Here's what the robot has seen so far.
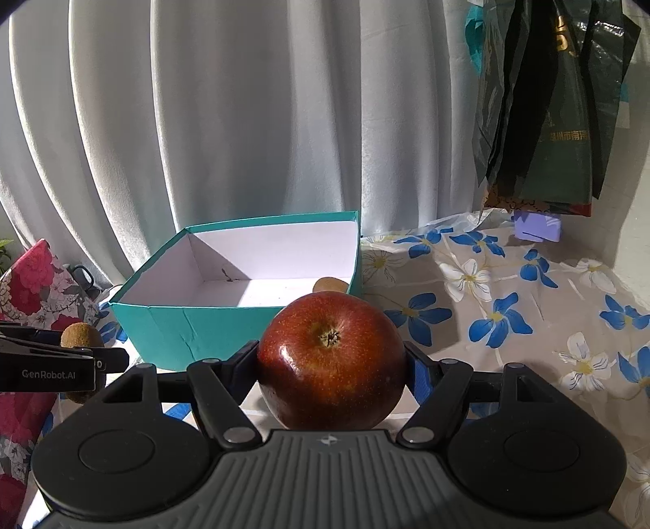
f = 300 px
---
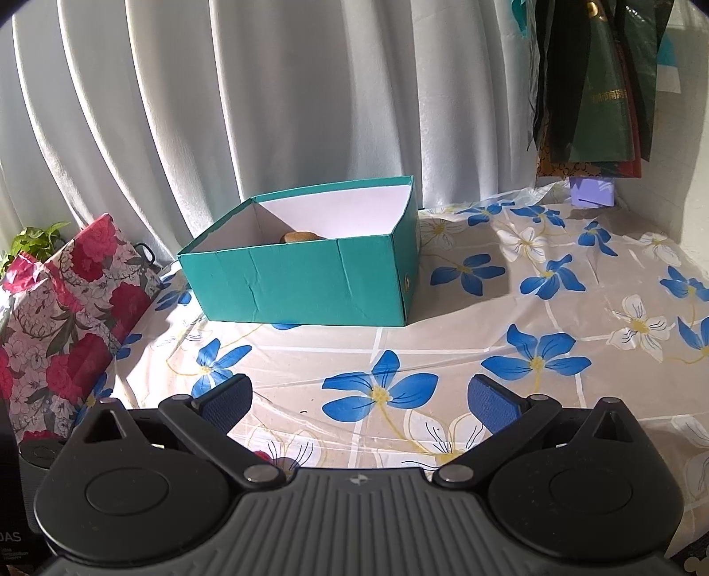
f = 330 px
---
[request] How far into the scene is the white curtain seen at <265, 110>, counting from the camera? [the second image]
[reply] 0.486 m.
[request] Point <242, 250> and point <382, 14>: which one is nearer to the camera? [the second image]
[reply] Point <242, 250>.
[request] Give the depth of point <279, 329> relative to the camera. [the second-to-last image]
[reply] 0.114 m.
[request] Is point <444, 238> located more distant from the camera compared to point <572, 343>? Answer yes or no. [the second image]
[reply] Yes.
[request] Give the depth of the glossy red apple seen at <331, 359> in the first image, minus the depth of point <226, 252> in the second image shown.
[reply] -0.250 m.
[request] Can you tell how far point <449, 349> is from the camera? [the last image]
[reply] 0.318 m.
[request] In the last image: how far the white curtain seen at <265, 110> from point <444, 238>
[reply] 0.373 m.
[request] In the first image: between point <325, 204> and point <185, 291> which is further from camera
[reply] Point <325, 204>.
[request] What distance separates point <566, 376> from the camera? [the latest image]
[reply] 0.255 m.
